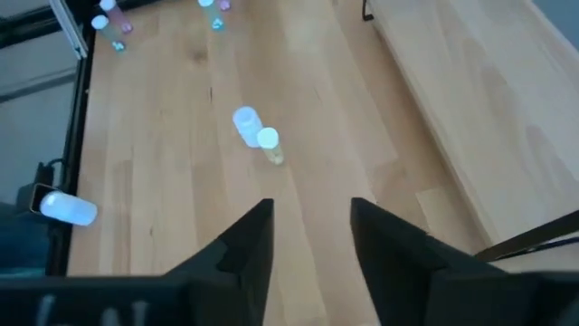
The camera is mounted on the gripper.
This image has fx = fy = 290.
Which way does the paler wooden board at (487,59) have to go in the picture to reach the small bottle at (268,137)? Up or down? down
If you use the paler wooden board at (487,59) as a reference, is the small bottle on the left or the right in the photo? left
Quick check: if the gripper pushes 200 millimeters straight ahead, do the fingertips go beyond the paler wooden board at (487,59)? True or false? false
